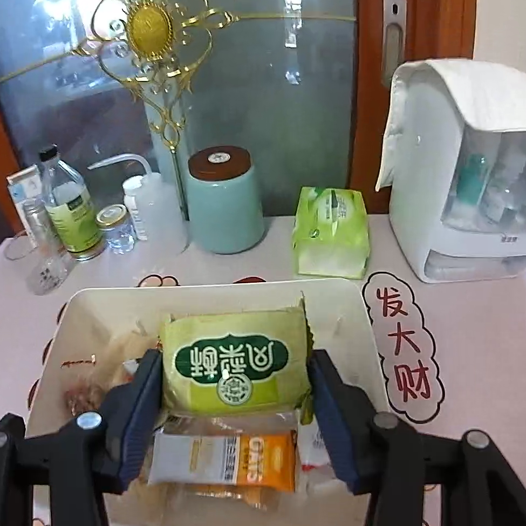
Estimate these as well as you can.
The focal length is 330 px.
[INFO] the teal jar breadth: 10 centimeters
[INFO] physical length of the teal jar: 16 centimeters
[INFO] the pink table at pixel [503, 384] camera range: 29 centimeters
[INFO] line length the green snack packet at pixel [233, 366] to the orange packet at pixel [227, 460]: 18 centimeters
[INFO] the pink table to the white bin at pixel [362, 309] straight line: 23 centimeters
